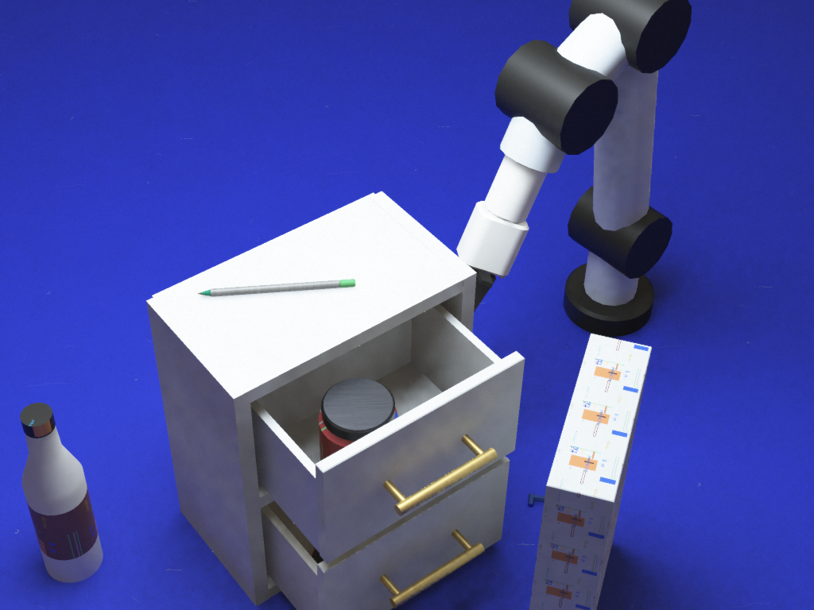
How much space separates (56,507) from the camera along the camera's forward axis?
4.361ft

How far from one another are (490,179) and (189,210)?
0.420 metres

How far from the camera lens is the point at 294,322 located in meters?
1.246

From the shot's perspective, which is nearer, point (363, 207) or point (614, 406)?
point (614, 406)

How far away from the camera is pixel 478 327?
66.81 inches

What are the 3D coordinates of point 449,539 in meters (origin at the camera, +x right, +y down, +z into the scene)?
(0.043, 0.237, 1.370)

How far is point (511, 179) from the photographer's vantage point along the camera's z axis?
1.396m

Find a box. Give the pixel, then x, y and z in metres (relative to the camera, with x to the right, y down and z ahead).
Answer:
(589, 476), at (0.153, 0.144, 1.142)

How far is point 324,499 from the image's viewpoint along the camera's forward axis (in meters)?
1.170

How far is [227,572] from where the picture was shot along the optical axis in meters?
1.429

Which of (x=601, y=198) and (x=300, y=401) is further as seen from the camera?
(x=601, y=198)

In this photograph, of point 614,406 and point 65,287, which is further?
point 65,287

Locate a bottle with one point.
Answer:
(58,500)

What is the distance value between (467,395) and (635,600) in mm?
348

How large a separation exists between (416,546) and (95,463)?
0.415 m

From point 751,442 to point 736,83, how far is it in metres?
0.730

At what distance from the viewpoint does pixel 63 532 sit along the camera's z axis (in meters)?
1.357

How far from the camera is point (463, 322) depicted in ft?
4.377

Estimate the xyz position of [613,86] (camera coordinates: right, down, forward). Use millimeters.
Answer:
(206, -218, 1354)
